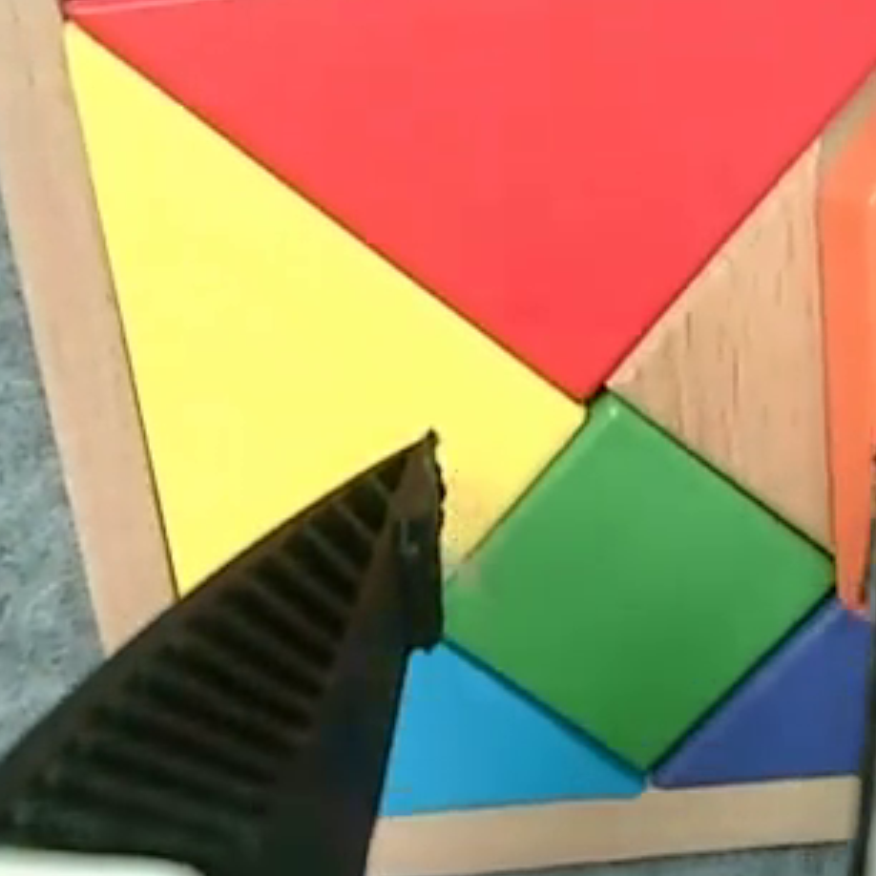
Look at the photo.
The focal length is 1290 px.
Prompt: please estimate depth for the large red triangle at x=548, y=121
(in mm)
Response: Roughly 132 millimetres.

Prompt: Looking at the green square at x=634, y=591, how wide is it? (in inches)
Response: Roughly 1.4 inches.

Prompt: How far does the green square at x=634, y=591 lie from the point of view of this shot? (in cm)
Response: Roughly 14.9 centimetres.

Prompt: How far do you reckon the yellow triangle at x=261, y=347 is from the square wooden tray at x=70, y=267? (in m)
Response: Roughly 0.022 metres.

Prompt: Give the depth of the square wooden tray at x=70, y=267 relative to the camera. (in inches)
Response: Roughly 5.4 inches.

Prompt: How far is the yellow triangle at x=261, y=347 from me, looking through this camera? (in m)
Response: Roughly 0.140 metres.

